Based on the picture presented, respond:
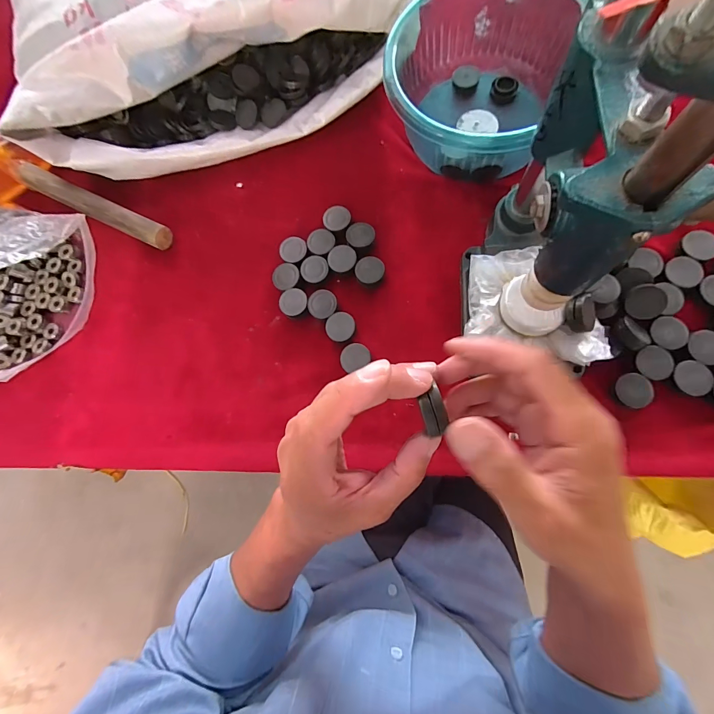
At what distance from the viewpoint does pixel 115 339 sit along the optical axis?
1.426 ft

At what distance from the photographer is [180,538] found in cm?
103.0

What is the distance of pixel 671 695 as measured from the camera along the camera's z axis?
0.228 meters

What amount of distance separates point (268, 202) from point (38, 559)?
4.294ft

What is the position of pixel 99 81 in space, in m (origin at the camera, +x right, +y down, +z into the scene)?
(-0.289, -0.309, 0.390)

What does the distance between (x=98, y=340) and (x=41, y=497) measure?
1016mm

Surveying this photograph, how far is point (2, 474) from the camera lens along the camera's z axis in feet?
3.643

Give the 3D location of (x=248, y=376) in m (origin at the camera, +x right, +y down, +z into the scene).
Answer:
(-0.127, 0.023, 0.408)

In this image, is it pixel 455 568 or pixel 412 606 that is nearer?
pixel 412 606

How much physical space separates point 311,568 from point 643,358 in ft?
1.427

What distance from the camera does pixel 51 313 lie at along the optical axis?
44.5cm

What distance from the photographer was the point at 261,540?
26.1cm

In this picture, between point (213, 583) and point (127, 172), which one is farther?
point (127, 172)

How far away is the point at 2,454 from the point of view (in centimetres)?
42.0

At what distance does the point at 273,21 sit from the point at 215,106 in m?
0.120

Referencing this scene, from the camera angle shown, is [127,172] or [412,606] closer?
[412,606]

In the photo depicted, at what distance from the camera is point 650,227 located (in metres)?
0.170

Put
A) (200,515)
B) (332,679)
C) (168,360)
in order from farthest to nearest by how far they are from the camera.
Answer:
(200,515) > (168,360) > (332,679)

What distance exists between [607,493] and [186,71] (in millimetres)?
562

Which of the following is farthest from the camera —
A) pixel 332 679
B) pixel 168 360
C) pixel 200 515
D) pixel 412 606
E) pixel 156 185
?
pixel 200 515

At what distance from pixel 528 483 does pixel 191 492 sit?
3.639 feet

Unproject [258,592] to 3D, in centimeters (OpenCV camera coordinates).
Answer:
(-7.4, 17.5, 25.9)

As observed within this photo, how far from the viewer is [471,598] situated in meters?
0.399
